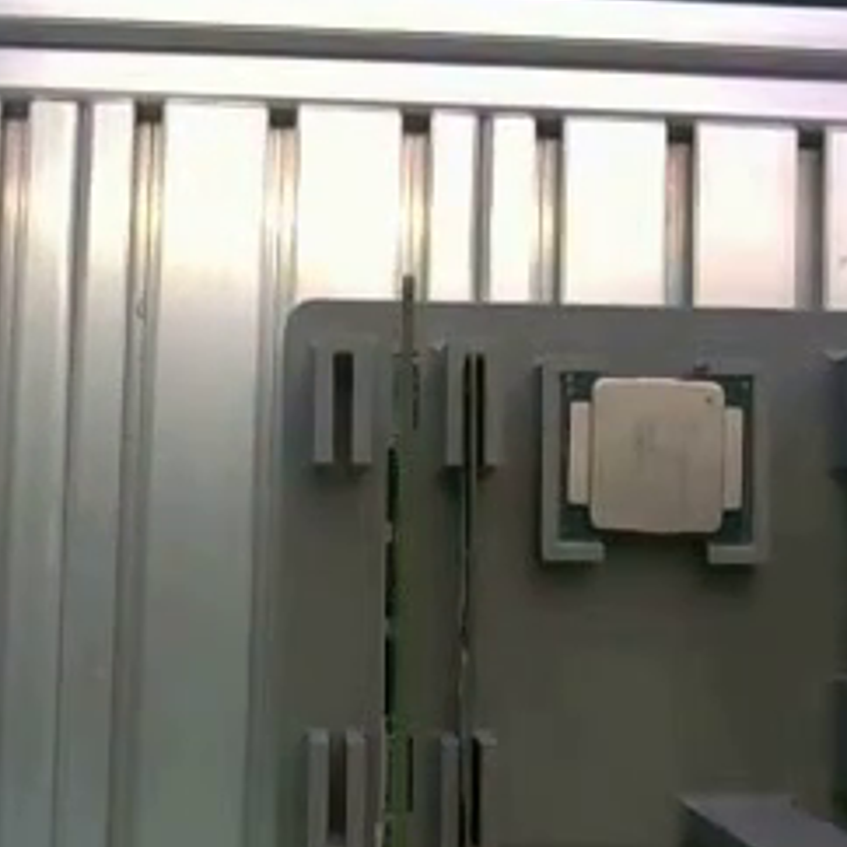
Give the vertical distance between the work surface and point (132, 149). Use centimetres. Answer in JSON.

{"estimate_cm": 0.0}

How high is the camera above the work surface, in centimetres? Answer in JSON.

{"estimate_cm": 40.4}

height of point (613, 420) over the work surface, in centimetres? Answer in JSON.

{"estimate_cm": 2.2}

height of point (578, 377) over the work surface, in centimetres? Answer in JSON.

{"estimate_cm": 1.8}

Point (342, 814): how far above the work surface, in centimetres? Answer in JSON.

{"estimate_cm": 1.8}

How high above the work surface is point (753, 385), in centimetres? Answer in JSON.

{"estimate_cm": 2.0}

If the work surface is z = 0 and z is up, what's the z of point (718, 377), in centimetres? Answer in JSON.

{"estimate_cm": 1.8}

